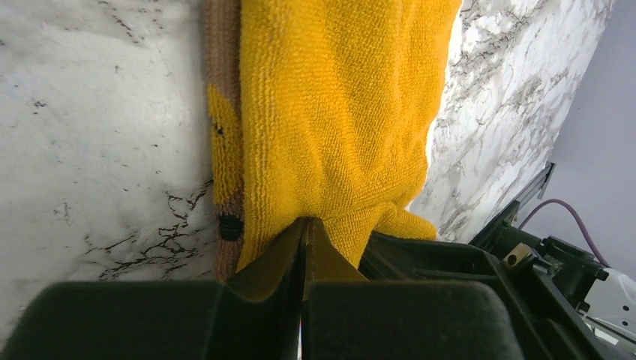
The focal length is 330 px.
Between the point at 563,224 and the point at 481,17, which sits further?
the point at 563,224

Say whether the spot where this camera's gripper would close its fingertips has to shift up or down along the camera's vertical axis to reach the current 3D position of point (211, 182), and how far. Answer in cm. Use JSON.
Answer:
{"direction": "up", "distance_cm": 1.9}

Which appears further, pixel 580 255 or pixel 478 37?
pixel 580 255

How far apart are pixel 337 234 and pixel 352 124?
0.051 metres

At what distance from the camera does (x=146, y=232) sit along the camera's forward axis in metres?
0.104

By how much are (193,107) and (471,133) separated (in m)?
0.252

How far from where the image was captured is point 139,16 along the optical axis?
80 millimetres

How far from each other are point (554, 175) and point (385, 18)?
2.514ft

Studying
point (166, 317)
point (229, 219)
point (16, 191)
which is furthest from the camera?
point (229, 219)

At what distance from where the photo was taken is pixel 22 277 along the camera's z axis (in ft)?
0.278

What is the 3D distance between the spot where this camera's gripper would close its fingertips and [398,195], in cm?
6.0

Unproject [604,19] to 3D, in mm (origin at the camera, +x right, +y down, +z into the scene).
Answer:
(451, -261, 512)

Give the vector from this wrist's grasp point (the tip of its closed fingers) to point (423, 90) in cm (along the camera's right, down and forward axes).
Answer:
(6.1, -6.8, 2.0)

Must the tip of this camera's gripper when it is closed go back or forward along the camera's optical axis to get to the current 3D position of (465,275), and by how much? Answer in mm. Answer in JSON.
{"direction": "forward", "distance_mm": 22}

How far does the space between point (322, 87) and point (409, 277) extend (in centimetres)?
10.3

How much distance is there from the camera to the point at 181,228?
0.371 feet

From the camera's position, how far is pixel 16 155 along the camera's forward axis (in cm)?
7.4

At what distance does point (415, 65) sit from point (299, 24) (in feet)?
0.251

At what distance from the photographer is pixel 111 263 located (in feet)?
0.328

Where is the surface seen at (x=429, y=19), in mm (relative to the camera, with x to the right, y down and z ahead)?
(52, -78, 154)

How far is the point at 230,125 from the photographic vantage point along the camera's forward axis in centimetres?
10.6

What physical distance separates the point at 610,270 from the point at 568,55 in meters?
0.285

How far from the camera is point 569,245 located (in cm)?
45.0

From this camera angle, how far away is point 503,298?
157 mm

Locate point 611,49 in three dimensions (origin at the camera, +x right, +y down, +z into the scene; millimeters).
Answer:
(510, -236, 565)

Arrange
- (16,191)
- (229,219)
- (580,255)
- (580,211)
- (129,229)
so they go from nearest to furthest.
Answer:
(16,191) < (129,229) < (229,219) < (580,255) < (580,211)

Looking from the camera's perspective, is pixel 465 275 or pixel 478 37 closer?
pixel 465 275
